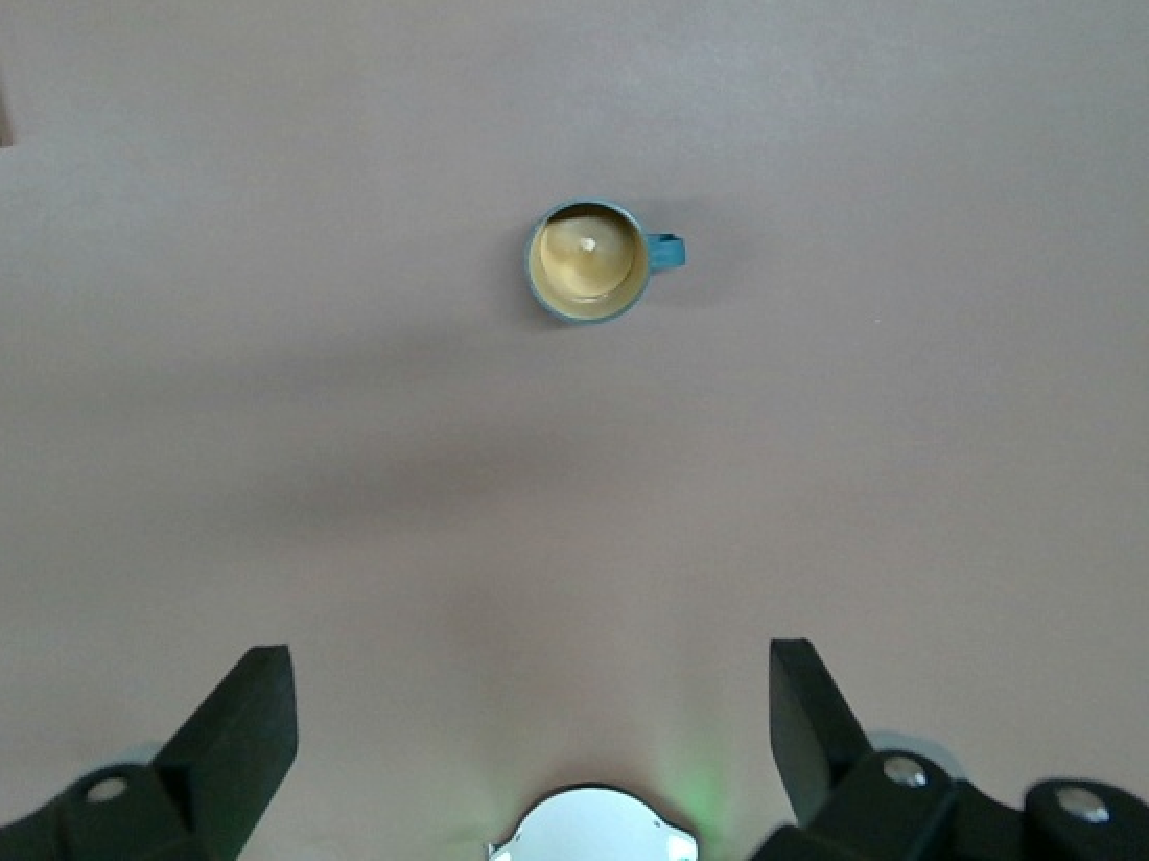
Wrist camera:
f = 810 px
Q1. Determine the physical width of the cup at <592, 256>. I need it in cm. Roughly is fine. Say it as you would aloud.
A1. Nine centimetres.

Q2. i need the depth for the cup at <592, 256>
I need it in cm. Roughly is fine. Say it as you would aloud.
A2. Sixty-one centimetres.

